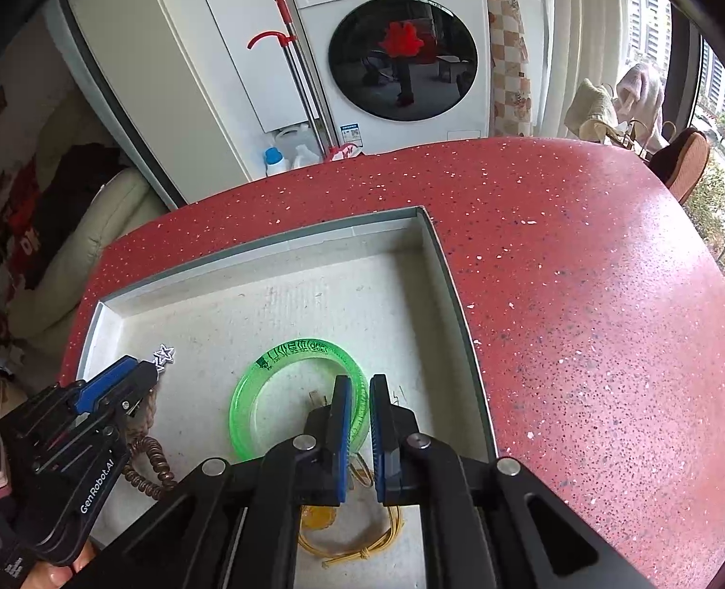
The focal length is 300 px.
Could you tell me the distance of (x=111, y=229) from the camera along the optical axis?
587mm

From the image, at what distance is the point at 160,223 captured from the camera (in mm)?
298

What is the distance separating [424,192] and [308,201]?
99 mm

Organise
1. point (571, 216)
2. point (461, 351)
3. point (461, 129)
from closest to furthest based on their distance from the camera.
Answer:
point (461, 351) → point (571, 216) → point (461, 129)

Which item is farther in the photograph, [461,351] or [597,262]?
[597,262]

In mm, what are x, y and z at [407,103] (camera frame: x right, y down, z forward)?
(160, -686, 882)

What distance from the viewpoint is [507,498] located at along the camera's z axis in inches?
1.93

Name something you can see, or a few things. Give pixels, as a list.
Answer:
- green bangle (288, 352)

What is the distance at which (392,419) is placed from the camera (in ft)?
0.274

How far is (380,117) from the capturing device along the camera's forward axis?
3.059 feet

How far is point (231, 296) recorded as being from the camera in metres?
0.198

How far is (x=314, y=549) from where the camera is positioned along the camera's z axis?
0.098 meters

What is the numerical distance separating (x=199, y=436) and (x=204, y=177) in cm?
88.5

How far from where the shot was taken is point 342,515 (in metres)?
0.111

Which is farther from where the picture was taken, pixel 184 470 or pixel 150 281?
pixel 150 281

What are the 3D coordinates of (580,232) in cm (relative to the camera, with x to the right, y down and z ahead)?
(16.7, -5.0, 17.7)

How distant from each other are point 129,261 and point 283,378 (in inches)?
11.22

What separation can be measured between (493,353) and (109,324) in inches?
12.44
